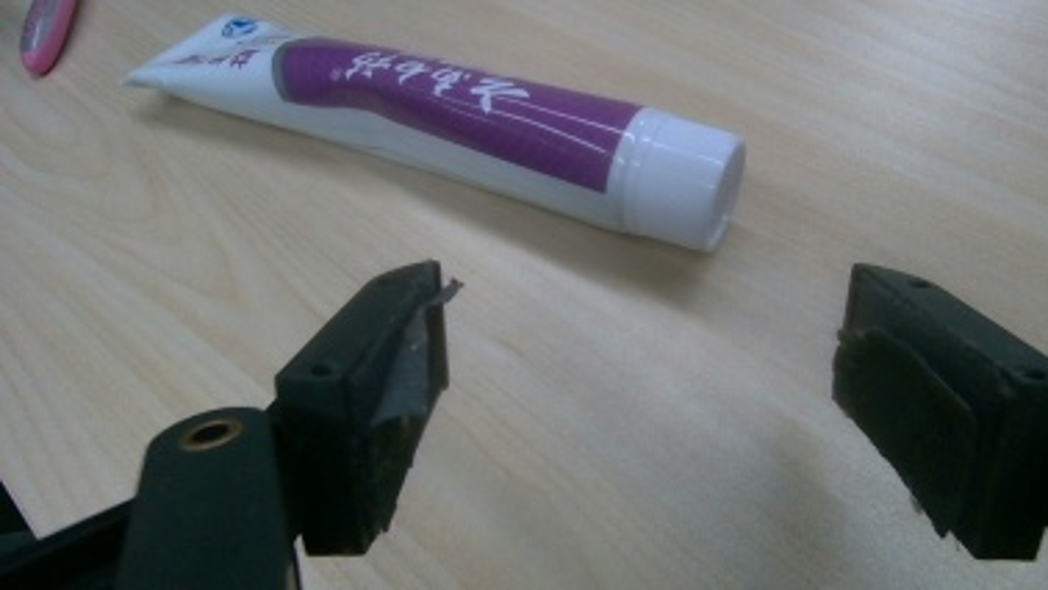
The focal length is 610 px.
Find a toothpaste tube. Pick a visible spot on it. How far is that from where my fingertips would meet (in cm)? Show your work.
Where the fingertips would meet: at (634, 292), depth ≈ 11.2 cm
Toothpaste tube: at (603, 159), depth ≈ 13.0 cm
Ahead = object depth − fingertip depth = 13.0 − 11.2 = 1.8 cm
Right of the fingertips ≈ -0.5 cm
Down from the fingertips ≈ -2.8 cm
Distance = √(ahead² + right² + down²) = √(1.8² + (-0.5)² + (-2.8)²) = 3.4 cm
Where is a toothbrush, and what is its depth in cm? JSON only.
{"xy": [54, 1], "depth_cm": 23.5}
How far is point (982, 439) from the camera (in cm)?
6.6
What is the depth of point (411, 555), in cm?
12.3
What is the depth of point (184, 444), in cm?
6.1
